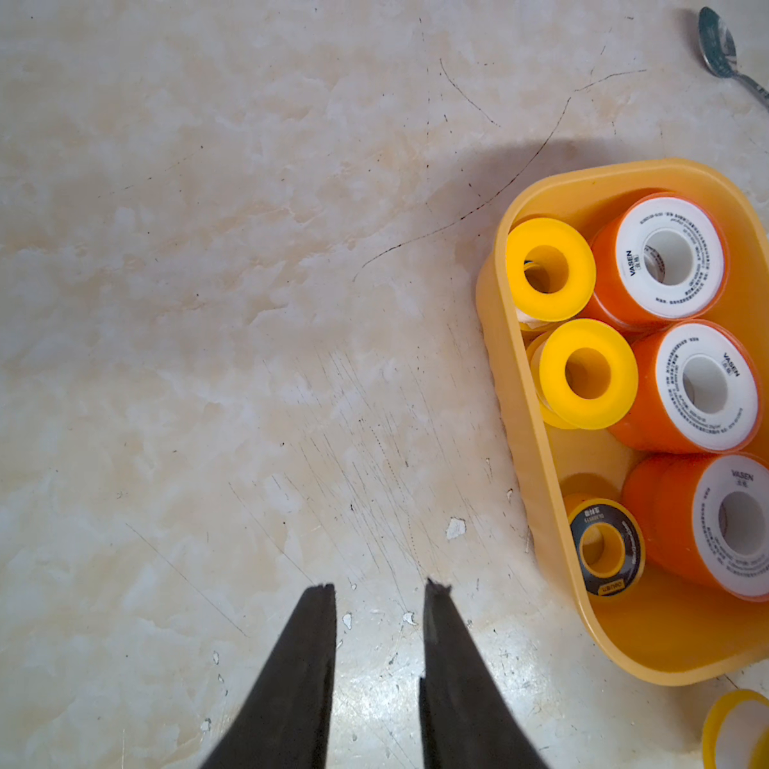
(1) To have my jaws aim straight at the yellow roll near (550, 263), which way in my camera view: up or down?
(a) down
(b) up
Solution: b
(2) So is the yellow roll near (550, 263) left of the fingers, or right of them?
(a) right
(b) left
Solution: a
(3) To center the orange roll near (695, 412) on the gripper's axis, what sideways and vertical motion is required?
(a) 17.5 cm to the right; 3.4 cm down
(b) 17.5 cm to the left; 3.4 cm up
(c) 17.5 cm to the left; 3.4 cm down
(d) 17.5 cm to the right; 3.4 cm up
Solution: a
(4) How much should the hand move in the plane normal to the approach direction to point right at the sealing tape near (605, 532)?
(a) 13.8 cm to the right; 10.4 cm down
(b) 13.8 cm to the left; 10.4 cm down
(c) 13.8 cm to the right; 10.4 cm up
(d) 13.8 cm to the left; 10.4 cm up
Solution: a
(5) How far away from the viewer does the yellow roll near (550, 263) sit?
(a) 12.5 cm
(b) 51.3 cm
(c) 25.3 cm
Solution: c
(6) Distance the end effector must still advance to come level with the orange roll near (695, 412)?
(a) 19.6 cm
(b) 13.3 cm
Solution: b
